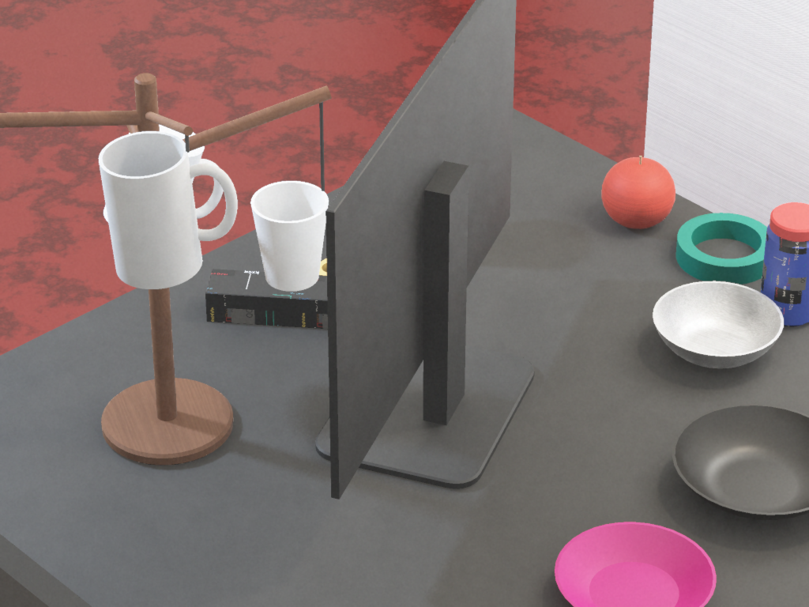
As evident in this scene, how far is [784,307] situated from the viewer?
2.676m

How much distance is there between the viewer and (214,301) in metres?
2.685

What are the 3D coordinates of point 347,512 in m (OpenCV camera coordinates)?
(-0.055, 0.199, 2.444)

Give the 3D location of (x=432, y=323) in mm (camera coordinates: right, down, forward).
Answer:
(27, 19, 2475)

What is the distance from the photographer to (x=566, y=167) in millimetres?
2954

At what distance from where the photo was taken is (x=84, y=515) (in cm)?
244.0

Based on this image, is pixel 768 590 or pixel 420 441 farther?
pixel 420 441

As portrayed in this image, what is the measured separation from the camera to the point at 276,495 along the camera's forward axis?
2465 mm

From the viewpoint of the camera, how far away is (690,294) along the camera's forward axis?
8.827ft

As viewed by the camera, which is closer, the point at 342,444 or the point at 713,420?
the point at 342,444

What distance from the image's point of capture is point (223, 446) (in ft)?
8.291

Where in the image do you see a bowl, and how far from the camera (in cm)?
(717, 323), 269.0 cm

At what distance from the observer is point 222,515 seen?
244.0cm

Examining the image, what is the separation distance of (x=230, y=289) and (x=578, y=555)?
528 mm

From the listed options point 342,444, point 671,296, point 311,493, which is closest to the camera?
point 342,444

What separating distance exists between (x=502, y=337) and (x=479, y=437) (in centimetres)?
18.4

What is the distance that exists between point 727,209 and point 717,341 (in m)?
0.623

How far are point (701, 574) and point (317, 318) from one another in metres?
0.547
